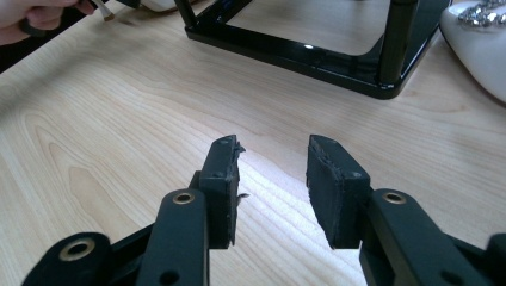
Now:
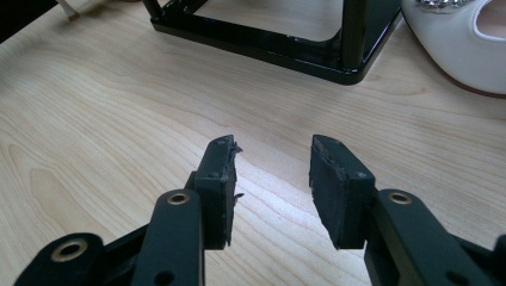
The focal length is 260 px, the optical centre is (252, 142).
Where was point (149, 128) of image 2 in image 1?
[184, 133]
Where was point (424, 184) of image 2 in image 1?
[465, 203]
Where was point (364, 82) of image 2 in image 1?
[400, 98]
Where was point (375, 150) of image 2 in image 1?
[413, 166]
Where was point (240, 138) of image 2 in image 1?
[274, 147]
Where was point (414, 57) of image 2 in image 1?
[452, 75]
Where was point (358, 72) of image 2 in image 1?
[395, 87]
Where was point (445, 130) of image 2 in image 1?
[487, 150]
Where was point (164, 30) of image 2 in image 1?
[197, 38]
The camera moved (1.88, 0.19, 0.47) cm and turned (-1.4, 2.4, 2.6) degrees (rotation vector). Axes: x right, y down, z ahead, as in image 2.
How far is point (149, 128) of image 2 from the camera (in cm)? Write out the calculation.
Match in image 1: (184, 133)
Lens distortion: small
Corrected for the turn = (184, 133) rotated by (1.4, -2.4, -2.6) degrees = (172, 130)
Shift in x = 172 - 149 = 23 px
Pixels from centre = 172 - 252 = -80 px
Depth = (focal length · move right - pixels from centre · move ahead) / shift = (260 · 1.88 - (-80) · 0.47) / 23 = (488.8 - (-37.6)) / 23 = 526.4 / 23 = 22.9 cm
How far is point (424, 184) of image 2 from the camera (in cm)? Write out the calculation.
Match in image 1: (465, 203)
Lens distortion: small
Corrected for the turn = (465, 203) rotated by (1.4, -2.4, -2.6) degrees = (449, 185)
Shift in x = 449 - 424 = 25 px
Pixels from centre = 449 - 252 = 197 px
Depth = (focal length · move right - pixels from centre · move ahead) / shift = (260 · 1.88 - 197 · 0.47) / 25 = (488.8 - 92.59) / 25 = 396.21 / 25 = 15.8 cm
